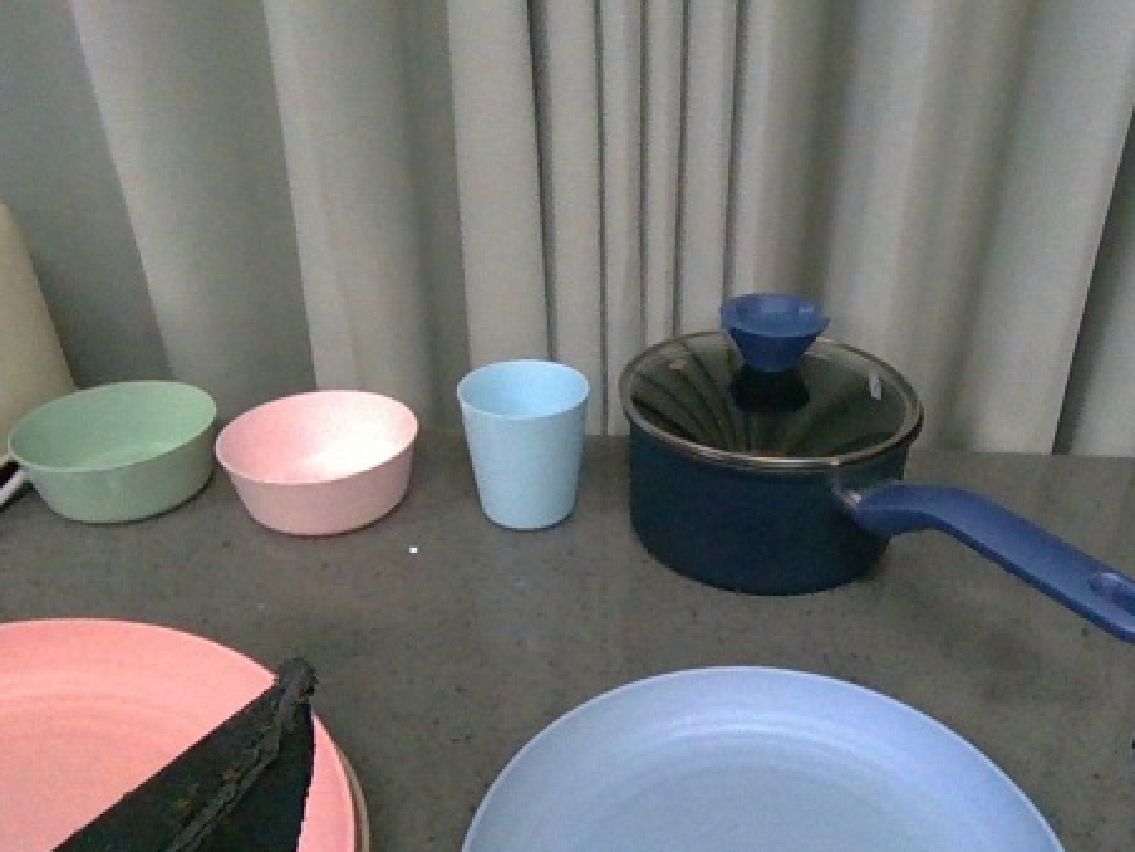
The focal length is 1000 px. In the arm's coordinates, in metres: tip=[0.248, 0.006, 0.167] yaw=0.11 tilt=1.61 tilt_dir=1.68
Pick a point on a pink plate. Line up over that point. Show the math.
Pink plate: at (6, 787)
Where the gripper would land: below the picture
Error right in the picture ≈ -0.274 m
Error up in the picture ≈ 0.228 m
Picture right, in the arm's axes = (cos(yaw), sin(yaw)) = (cos(0.11), sin(0.11)) = (0.994, 0.110)
Picture up, in the arm's axes = (-sin(yaw), cos(yaw)) = (-0.110, 0.994)
Move = error right × picture right + error up × picture up = -0.274 × (0.994, 0.110) + 0.228 × (-0.110, 0.994) = (-0.297, 0.196) m
Target = tip + move = (0.248, 0.006) + (-0.297, 0.196) = (-0.049, 0.202) m
Length of the move = √((-0.297)² + 0.196²) = 0.356 m
Lined up already (within 0.02 m)? 0.356 ≥ 0.02, so no
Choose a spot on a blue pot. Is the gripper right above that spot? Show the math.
Blue pot: at (764, 498)
Where the gripper would land: below the picture
Error right in the picture ≈ 0.055 m
Error up in the picture ≈ 0.371 m
Picture right, in the arm's axes = (cos(yaw), sin(yaw)) = (cos(0.11), sin(0.11)) = (0.994, 0.110)
Picture up, in the arm's axes = (-sin(yaw), cos(yaw)) = (-0.110, 0.994)
Move = error right × picture right + error up × picture up = 0.055 × (0.994, 0.110) + 0.371 × (-0.110, 0.994) = (0.014, 0.375) m
Target = tip + move = (0.248, 0.006) + (0.014, 0.375) = (0.262, 0.381) m
Length of the move = √(0.014² + 0.375²) = 0.375 m
Lined up (within 0.02 m)? 0.375 ≥ 0.02, so no
